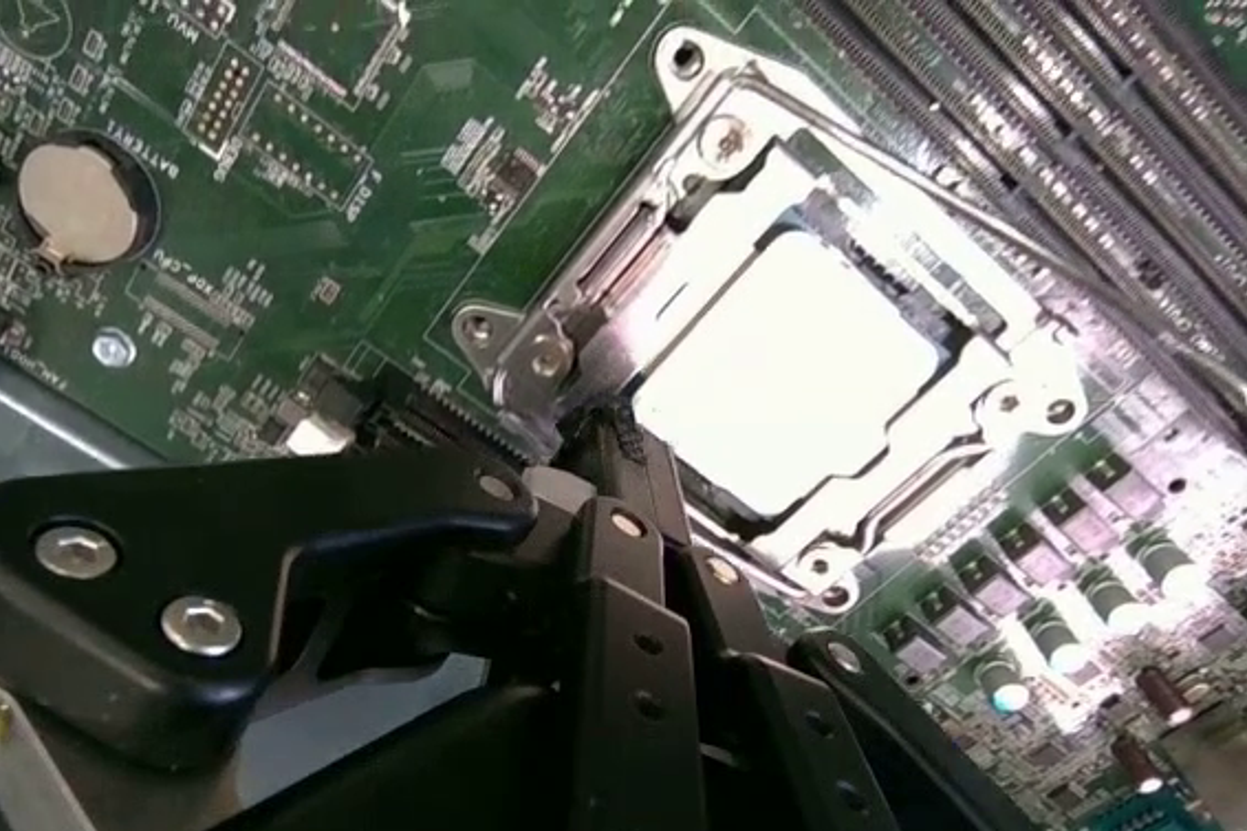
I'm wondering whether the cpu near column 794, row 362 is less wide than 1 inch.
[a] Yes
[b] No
[b]
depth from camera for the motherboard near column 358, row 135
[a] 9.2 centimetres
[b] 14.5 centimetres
[b]
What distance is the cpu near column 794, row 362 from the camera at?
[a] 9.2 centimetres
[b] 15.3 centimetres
[b]
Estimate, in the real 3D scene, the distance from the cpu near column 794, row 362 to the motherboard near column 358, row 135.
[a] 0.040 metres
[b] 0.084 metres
[b]
